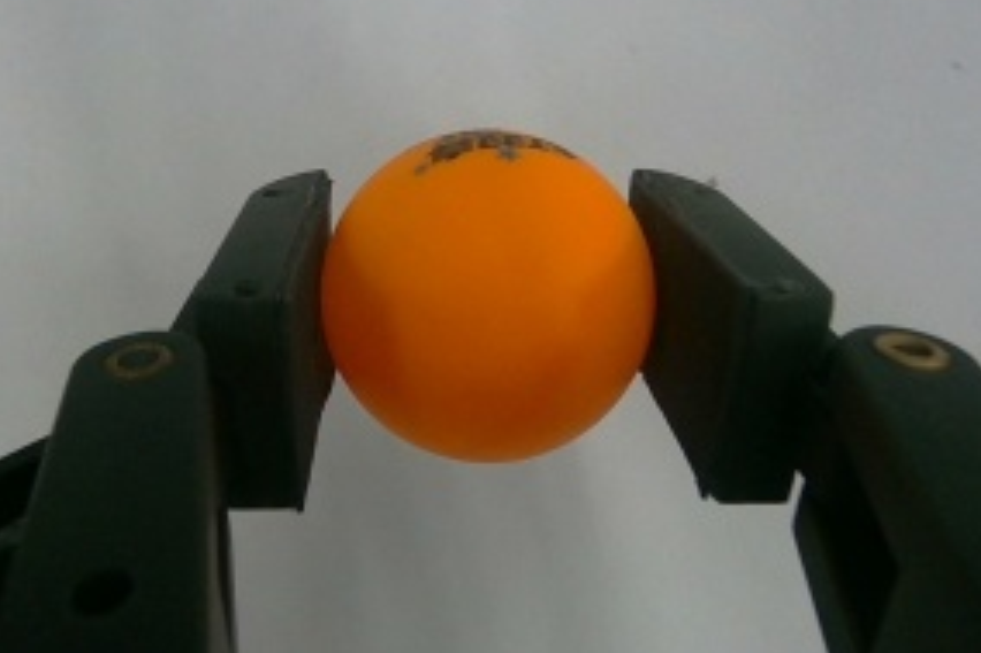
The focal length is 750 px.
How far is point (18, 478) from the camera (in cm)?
7.0
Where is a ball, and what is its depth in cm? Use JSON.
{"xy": [485, 271], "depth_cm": 8.7}
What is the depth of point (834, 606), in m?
0.069
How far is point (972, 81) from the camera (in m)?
0.165
